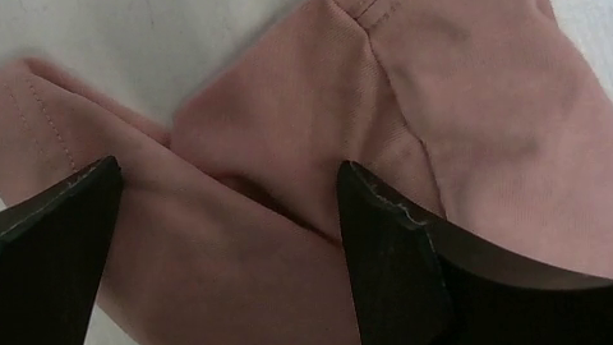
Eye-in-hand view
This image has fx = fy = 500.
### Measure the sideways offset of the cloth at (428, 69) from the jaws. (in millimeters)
Probably 54 mm right.

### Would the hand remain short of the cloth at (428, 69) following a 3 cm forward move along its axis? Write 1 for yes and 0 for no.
0

